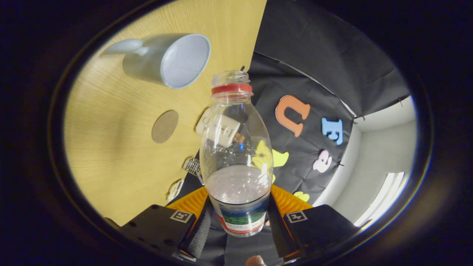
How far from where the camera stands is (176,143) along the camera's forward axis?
1.467 feet

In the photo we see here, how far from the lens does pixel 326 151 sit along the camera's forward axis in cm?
101.5

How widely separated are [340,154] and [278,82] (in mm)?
1148

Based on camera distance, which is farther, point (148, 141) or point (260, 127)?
point (148, 141)

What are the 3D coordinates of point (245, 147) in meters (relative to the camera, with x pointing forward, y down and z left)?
(0.087, 0.008, -0.004)

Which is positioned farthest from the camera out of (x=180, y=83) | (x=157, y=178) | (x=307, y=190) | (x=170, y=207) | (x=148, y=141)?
(x=307, y=190)

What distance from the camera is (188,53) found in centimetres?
9.2

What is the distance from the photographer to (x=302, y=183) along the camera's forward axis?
3.216 feet

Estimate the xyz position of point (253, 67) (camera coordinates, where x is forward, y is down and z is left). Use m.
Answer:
(0.883, -0.691, -0.115)

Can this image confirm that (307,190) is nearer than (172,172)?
No

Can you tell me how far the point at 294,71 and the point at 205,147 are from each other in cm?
122.3

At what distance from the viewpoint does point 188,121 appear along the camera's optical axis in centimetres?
45.8

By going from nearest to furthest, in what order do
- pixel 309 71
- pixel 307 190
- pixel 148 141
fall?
pixel 148 141
pixel 309 71
pixel 307 190

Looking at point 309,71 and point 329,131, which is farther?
point 329,131

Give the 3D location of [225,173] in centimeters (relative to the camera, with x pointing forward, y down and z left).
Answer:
(8.8, 3.1, 1.1)

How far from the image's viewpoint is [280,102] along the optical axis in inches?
35.91

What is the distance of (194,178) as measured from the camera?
0.822 meters

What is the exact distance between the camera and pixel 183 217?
6.2 centimetres

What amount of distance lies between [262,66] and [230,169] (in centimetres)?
111.8

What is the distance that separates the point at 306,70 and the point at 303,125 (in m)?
0.606

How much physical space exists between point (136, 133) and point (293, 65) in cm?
122.5

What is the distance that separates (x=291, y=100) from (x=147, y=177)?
1.122 metres

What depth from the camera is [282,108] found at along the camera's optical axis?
0.916 m
